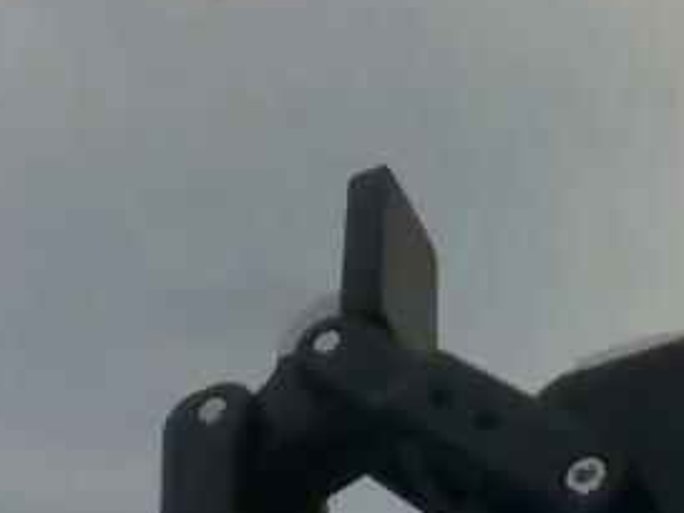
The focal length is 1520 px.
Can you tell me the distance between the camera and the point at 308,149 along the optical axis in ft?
1.548

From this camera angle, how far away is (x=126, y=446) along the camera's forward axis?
573 mm

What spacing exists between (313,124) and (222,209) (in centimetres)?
4.6

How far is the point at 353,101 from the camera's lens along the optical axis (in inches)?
18.05

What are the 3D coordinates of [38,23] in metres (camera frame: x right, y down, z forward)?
(-0.085, -0.065, 0.445)

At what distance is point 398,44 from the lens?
0.444 meters

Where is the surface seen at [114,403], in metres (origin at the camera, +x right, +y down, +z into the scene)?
(-0.081, 0.053, 0.557)

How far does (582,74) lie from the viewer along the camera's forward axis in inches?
17.66

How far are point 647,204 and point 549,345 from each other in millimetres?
71

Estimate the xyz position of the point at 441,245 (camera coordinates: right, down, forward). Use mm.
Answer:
(32, -4, 496)

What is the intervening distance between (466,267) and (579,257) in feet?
0.123

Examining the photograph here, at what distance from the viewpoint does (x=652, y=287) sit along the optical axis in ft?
1.661

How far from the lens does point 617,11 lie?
0.433m

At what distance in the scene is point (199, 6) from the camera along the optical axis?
17.24 inches

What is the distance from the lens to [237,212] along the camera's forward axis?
1.610 feet

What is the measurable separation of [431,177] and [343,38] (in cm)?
5.8

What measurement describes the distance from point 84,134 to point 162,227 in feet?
0.137
